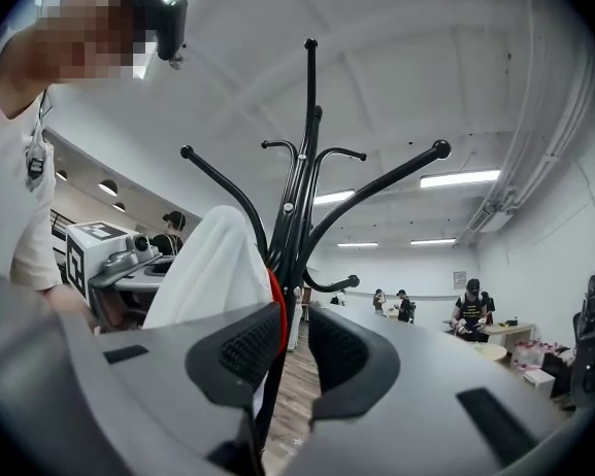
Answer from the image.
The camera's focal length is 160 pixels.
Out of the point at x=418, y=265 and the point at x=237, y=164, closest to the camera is the point at x=237, y=164.
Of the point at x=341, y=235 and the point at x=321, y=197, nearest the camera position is the point at x=321, y=197.
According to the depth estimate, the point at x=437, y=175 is 1.55 m from the camera.
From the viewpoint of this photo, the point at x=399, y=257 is 4.65 m away.
